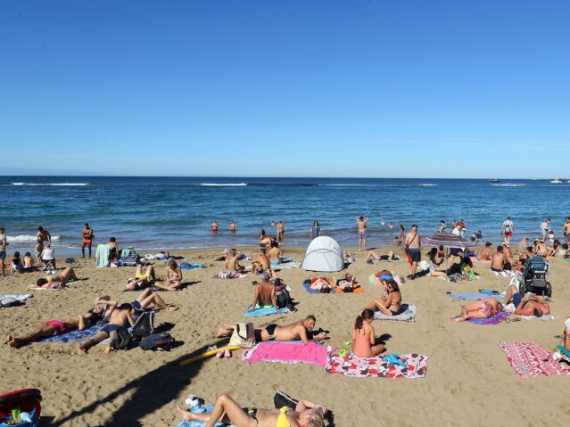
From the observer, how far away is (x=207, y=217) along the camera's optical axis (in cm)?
3665

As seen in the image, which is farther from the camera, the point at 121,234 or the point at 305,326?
the point at 121,234

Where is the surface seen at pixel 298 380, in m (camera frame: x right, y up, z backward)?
(0.23, -2.63, -7.04)

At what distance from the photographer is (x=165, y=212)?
40.1m

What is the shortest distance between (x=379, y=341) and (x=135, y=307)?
543 cm

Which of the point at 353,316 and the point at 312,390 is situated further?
the point at 353,316

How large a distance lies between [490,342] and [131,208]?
40.4m

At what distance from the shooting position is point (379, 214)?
41588 millimetres

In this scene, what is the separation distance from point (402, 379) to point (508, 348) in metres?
2.35

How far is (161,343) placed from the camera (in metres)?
8.42

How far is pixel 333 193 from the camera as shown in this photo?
7302cm

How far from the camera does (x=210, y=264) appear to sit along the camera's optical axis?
1741 centimetres

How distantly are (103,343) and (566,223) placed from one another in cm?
2360

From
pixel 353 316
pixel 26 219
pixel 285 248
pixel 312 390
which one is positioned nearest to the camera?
pixel 312 390

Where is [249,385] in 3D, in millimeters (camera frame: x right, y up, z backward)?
(-515, -2632, -6931)

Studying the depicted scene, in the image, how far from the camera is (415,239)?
14.2m

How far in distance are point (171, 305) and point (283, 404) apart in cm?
606

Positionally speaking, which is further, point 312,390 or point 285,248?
point 285,248

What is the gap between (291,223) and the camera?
34.8 m

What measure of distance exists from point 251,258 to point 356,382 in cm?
1158

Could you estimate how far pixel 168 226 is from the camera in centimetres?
3198

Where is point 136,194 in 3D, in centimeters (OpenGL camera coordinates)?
(-1947, 248, -6197)

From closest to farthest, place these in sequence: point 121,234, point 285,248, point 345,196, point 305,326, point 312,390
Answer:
point 312,390
point 305,326
point 285,248
point 121,234
point 345,196
